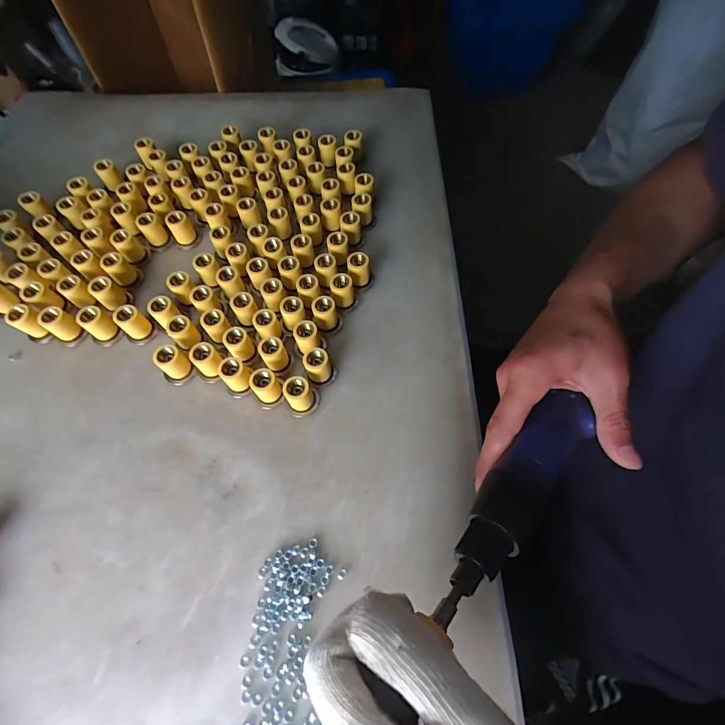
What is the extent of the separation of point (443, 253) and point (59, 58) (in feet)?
6.494

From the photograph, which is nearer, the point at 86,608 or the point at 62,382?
the point at 86,608

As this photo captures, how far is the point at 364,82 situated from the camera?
85.0 centimetres

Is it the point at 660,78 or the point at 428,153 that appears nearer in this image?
the point at 428,153

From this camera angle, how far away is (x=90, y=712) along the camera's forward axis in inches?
9.79

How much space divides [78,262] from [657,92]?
1.487m

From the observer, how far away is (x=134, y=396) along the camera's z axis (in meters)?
0.346

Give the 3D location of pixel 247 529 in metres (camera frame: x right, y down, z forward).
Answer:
(-0.092, 0.133, 0.295)

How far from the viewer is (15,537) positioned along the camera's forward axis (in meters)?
0.294

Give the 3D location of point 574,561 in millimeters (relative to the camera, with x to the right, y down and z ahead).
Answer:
(191, 180, 335)

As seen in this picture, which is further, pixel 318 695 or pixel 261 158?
pixel 261 158

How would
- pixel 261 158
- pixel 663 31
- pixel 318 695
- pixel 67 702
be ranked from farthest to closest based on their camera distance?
pixel 663 31, pixel 261 158, pixel 67 702, pixel 318 695

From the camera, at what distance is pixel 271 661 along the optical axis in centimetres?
25.4

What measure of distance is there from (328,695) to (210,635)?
0.535ft

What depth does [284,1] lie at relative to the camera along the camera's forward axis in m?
1.391

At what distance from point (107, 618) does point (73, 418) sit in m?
0.168

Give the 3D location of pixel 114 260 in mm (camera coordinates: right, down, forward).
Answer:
(-255, -104, 381)

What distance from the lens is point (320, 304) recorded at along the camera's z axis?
0.356 m

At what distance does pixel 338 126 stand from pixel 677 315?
1.622 ft

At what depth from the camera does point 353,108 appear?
0.531 m

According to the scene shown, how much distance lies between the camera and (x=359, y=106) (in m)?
0.526

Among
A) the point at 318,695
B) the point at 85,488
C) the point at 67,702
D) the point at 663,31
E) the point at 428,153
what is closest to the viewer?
the point at 318,695

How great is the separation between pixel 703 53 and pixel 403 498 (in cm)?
144.5
